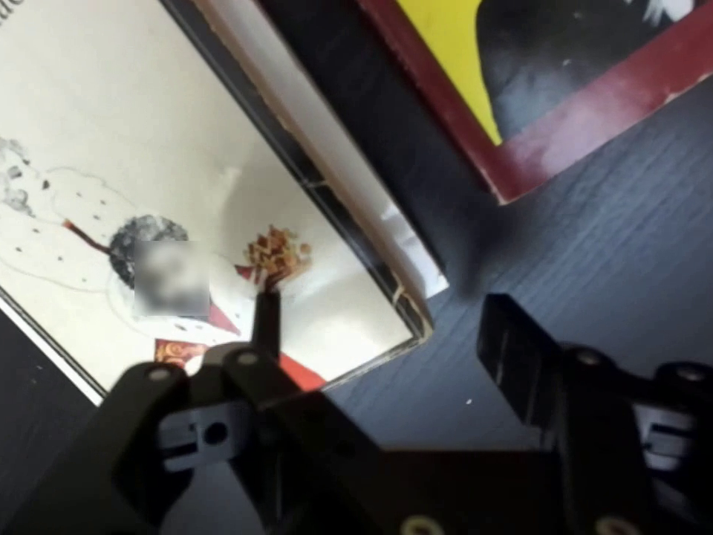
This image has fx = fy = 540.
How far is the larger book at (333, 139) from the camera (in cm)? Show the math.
Physical size ≈ 1.3 cm
Endpoints: (310, 156), (346, 130)
Size in pixels = sqrt((346 - 310)^2 + (156 - 130)^2) = 44 px
Depth = focal length * physical size / size in pixels = 540 * 1.3 / 44 = 16.0 cm
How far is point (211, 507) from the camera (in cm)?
23.7
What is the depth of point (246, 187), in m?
0.164
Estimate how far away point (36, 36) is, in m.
0.155
